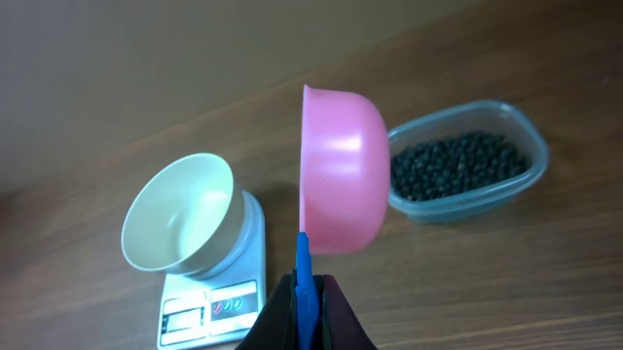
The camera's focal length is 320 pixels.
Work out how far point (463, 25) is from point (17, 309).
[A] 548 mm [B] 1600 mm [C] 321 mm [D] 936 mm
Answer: D
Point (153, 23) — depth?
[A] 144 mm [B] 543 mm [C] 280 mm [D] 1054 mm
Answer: B
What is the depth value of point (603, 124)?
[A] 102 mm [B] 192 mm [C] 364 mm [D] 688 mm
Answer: C
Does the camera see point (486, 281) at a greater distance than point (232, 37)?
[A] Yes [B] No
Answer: B
